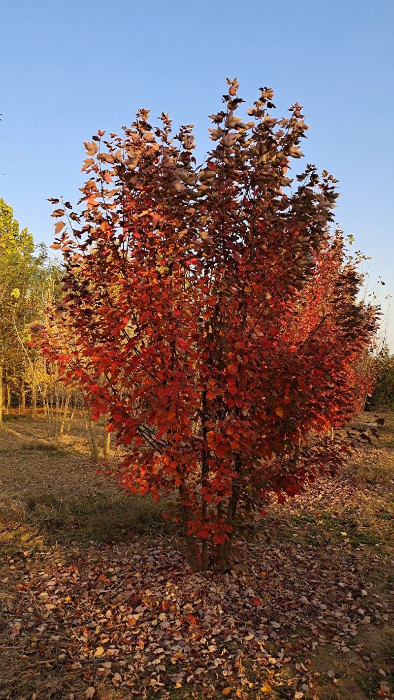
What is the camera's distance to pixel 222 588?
14.1 ft

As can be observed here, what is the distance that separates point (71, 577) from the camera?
14.8 feet

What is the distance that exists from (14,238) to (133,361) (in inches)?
644

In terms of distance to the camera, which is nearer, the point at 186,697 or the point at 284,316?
the point at 186,697

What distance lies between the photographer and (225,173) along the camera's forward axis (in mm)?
3568

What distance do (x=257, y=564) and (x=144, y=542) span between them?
1465mm

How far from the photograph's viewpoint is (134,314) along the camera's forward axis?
12.8 ft

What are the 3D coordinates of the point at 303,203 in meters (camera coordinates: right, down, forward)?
(0.88, -1.20, 3.54)

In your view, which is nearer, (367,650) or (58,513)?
(367,650)

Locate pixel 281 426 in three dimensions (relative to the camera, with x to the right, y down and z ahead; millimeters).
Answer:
(754, 675, 3822)

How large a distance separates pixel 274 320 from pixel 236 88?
1.93 m

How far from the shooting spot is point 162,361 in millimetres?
3600

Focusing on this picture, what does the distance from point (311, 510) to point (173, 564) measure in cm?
294

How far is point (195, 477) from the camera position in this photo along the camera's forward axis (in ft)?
17.8

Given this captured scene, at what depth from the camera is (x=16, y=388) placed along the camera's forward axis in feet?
74.2

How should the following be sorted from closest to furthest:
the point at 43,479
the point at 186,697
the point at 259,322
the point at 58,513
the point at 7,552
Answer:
the point at 186,697
the point at 259,322
the point at 7,552
the point at 58,513
the point at 43,479

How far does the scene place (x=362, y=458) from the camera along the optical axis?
34.2 ft

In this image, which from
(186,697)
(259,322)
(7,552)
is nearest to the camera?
(186,697)

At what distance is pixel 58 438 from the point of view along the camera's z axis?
14.2 metres

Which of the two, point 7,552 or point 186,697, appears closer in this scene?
point 186,697

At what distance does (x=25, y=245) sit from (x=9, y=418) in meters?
8.10

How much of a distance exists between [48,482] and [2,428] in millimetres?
9040

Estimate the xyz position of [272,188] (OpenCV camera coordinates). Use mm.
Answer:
(654, -1405, 3752)
